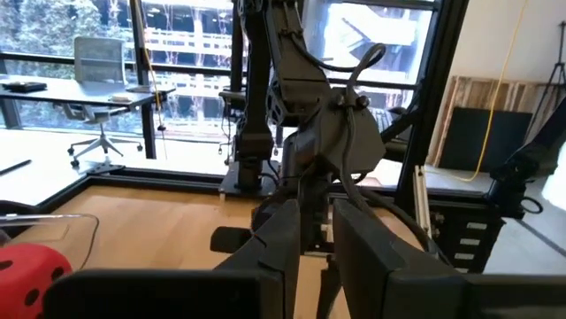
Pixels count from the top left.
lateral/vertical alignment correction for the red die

Left 29.6 centimeters; down 16.3 centimeters.

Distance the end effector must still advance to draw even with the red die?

16.5 centimeters.

